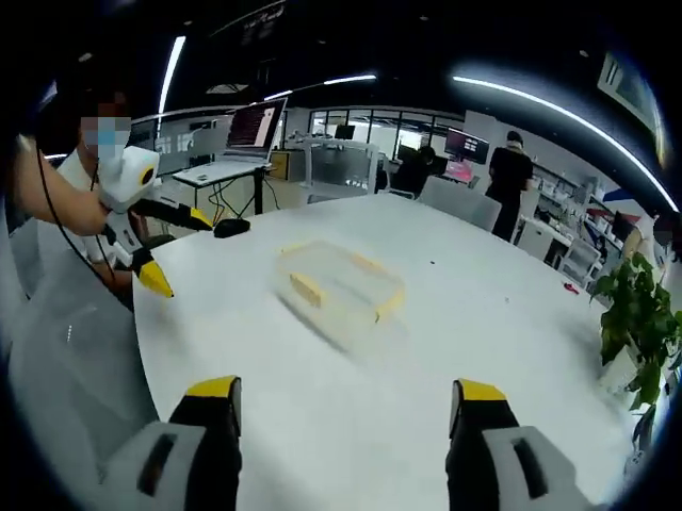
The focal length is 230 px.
Between pixel (447, 231) and pixel (371, 331), the one more in the foreground is pixel (371, 331).
Between pixel (230, 98) and pixel (436, 183), the one more in the foreground is pixel (436, 183).
Between pixel (223, 287) and pixel (273, 265), the one more in the foreground is pixel (223, 287).
The distance from the camera to pixel (265, 270) is 406 millimetres.
Pixel (447, 231) and pixel (230, 98) are 5956 millimetres apart.
